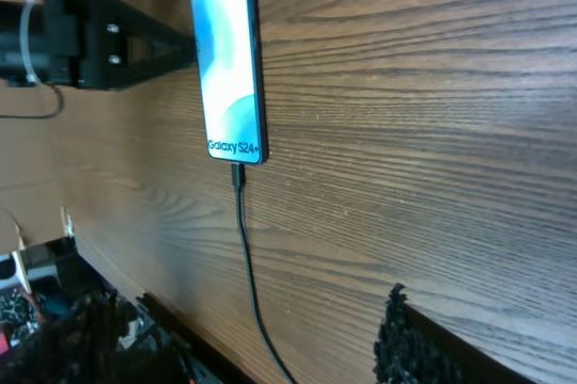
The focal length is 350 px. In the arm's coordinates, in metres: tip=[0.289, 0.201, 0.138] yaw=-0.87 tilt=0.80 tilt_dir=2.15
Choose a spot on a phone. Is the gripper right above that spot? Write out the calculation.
Phone: pixel (225, 17)
Going straight down, the gripper lands at: (445, 190)
Gap right in the image ≈ -0.177 m
Gap up in the image ≈ 0.102 m
Image right, in the arm's axes = (cos(yaw), sin(yaw)) = (cos(-0.87), sin(-0.87)) = (0.645, -0.764)
Image up, in the arm's axes = (-sin(yaw), cos(yaw)) = (0.764, 0.645)
Move = gap right × image right + gap up × image up = -0.177 × (0.645, -0.764) + 0.102 × (0.764, 0.645) = (-0.036, 0.201) m
Goal = tip + move = (0.289, 0.201) + (-0.036, 0.201) = (0.253, 0.402) m
Length of the move = √((-0.036)² + 0.201²) = 0.204 m
Lined up (within 0.02 m)? 0.204 ≥ 0.02, so no
